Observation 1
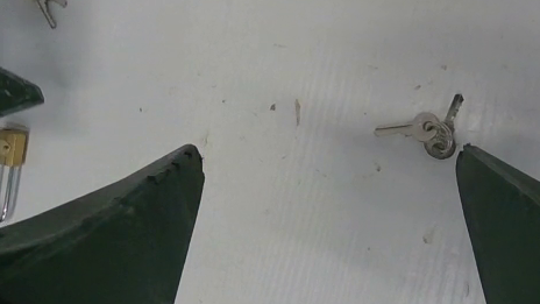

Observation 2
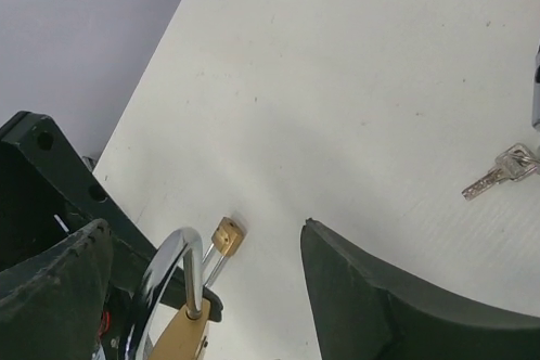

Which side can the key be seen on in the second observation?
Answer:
Right
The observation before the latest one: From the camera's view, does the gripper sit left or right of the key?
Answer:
Left
